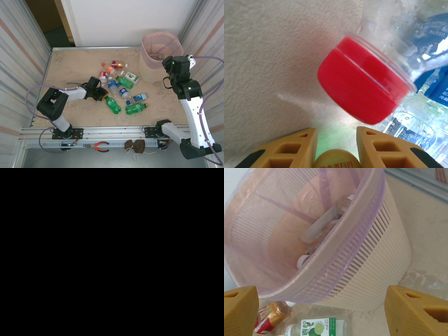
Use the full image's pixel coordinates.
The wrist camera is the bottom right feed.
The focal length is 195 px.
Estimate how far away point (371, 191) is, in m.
0.202
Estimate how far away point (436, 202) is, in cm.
45.3
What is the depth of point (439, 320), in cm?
7.1
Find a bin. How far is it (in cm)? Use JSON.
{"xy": [371, 181], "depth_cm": 19.4}
